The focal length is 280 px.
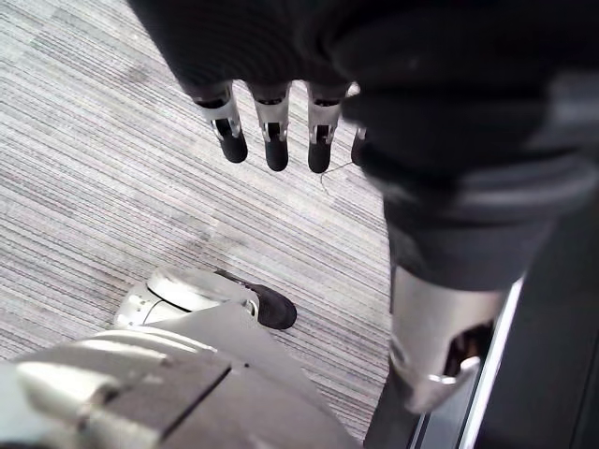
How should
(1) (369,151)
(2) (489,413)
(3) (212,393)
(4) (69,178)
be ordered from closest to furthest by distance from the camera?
(1) (369,151)
(3) (212,393)
(2) (489,413)
(4) (69,178)

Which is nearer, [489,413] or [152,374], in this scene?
[152,374]

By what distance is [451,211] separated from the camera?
0.061 m

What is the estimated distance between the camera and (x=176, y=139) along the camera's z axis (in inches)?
22.10

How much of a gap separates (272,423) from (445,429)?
478 millimetres

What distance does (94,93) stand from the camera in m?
0.539

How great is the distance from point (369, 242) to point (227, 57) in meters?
0.565

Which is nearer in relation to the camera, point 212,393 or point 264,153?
point 212,393

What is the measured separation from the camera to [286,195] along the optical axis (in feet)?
1.951

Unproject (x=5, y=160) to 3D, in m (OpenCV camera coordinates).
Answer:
(-0.537, -0.128, 0.495)

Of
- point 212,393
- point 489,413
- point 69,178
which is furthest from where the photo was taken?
point 69,178

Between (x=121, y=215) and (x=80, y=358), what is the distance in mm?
486

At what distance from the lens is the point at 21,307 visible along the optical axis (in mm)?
470

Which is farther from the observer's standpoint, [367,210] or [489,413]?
[367,210]

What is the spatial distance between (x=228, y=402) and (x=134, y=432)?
3.4cm

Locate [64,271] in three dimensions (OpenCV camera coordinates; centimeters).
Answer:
(-42.4, 6.8, 49.2)

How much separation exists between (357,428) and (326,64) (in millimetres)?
647

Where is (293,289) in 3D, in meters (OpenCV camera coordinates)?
(-0.029, 0.114, 0.568)

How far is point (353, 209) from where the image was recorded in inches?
24.57

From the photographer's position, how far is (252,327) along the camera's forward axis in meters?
0.252

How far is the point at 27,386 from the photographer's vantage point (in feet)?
0.305

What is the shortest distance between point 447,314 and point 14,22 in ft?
2.804

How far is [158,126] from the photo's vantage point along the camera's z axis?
0.557 meters
